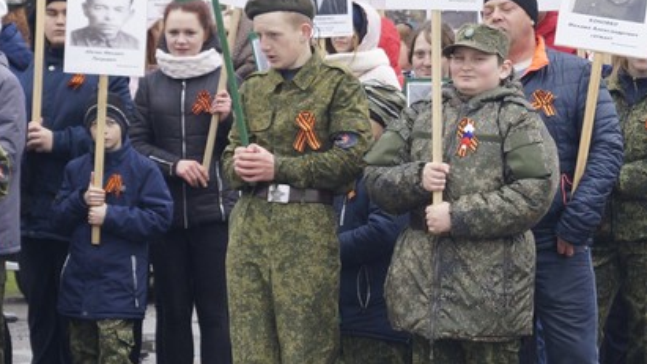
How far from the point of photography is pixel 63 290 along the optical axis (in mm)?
8909

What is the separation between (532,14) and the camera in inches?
289

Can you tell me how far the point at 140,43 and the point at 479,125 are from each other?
2.58 metres

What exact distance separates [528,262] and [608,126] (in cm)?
75

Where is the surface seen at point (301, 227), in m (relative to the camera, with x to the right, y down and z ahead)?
(-0.09, 0.18, 7.17)

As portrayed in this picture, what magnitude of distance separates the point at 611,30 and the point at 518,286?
121 cm

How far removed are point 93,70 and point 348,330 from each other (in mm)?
2108

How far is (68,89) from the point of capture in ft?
31.0

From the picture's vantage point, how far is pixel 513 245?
269 inches

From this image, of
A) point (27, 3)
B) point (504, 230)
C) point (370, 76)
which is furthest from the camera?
point (27, 3)

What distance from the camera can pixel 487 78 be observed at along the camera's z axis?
6.91 m

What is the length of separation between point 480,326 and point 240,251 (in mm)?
1065

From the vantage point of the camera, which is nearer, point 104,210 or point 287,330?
point 287,330

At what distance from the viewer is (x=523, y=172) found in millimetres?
6733

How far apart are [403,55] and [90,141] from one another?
2.74m

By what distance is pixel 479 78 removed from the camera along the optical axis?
6.90 meters

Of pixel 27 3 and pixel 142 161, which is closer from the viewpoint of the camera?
pixel 142 161

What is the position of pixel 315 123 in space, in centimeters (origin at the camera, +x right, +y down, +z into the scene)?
(-3, -23, 722)

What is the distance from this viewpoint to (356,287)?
7.50 metres

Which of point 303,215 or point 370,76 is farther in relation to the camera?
point 370,76

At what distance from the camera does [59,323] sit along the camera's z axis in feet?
30.8

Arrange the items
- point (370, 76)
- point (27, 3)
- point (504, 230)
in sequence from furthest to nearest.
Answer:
point (27, 3)
point (370, 76)
point (504, 230)

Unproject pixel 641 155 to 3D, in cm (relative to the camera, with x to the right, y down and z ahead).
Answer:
(134, -11, 778)
